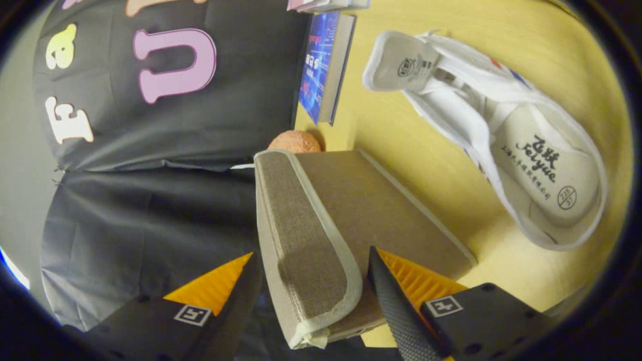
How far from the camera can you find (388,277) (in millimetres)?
111

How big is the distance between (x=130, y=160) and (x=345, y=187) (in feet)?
3.466

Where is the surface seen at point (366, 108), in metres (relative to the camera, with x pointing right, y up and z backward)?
(0.077, 0.135, -0.345)

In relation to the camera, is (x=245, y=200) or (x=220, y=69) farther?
(x=245, y=200)

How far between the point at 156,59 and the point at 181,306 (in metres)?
0.891

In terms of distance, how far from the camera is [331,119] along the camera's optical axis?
1.566ft

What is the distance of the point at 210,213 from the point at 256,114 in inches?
18.81

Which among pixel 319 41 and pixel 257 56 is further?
pixel 257 56

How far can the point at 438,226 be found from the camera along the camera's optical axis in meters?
0.214

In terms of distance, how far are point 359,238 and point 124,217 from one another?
0.885 meters

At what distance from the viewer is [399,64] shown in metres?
0.109

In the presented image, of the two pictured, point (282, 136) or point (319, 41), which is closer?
point (319, 41)

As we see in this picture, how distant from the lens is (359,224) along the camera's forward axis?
7.80 inches

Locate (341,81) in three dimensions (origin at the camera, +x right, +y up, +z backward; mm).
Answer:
(43, 225, -404)

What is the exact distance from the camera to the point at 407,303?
0.081m

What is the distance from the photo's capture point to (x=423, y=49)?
10.9 cm

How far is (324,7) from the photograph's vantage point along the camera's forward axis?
29.9cm

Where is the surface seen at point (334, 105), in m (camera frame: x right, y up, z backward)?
(0.030, 0.181, -0.448)

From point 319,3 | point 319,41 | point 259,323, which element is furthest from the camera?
point 259,323

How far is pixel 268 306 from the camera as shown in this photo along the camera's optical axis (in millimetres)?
527

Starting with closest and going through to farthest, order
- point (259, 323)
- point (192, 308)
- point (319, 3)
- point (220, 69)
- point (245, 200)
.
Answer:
point (192, 308)
point (319, 3)
point (259, 323)
point (220, 69)
point (245, 200)

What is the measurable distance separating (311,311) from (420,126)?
0.800 ft

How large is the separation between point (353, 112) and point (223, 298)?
38.0cm
